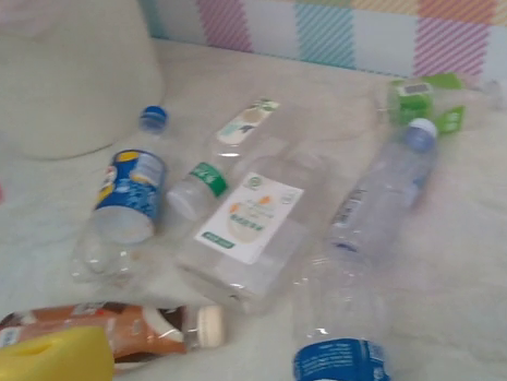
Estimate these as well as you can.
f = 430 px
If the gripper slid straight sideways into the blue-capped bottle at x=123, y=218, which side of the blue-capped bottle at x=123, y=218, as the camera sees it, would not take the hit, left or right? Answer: left
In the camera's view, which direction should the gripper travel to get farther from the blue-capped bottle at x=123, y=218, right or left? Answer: right
